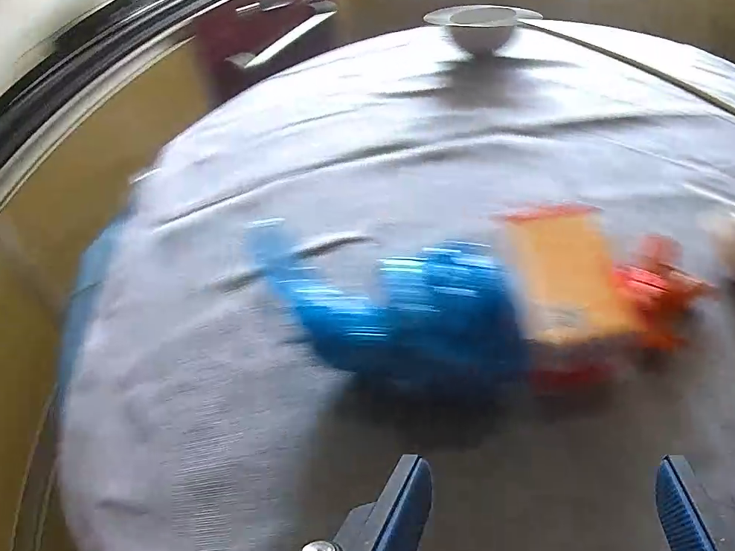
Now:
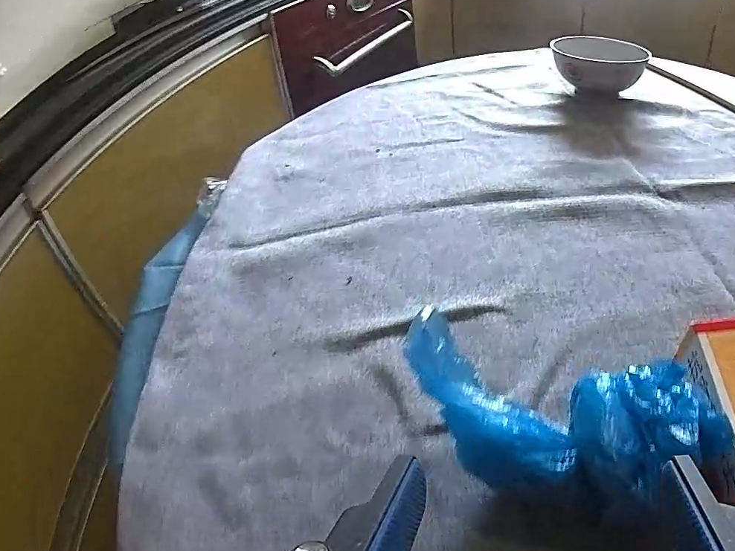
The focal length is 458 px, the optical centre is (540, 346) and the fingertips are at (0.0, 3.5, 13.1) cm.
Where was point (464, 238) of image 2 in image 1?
[340, 188]
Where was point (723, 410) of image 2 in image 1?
[526, 282]
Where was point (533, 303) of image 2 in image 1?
[394, 230]
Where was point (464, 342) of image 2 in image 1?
[331, 268]
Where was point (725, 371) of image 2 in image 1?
[531, 252]
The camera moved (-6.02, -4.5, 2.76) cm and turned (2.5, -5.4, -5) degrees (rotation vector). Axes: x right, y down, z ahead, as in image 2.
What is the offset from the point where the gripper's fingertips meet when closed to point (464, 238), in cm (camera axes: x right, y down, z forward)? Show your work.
Match in image 1: (340, 188)
Lens distortion: too large to triangulate
Depth ≈ 30.3 cm
Right of the camera ≈ -5.1 cm
Down from the camera ≈ -7.4 cm
From the fingertips = (right, down, depth) − fingertips = (-5.1, -7.4, 30.3) − (0.0, 3.5, 13.1) = (-5.1, -10.9, 17.2) cm
Between the fingers? no
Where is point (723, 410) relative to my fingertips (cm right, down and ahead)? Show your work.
Match in image 1: (526, 282)
Lens distortion: too large to triangulate
Depth ≈ 17.4 cm
Right of the camera ≈ 7.4 cm
Down from the camera ≈ 2.6 cm
From the fingertips = (right, down, depth) − fingertips = (7.4, 2.6, 17.4) − (0.0, 3.5, 13.1) = (7.4, -0.9, 4.3) cm
Between the fingers? no
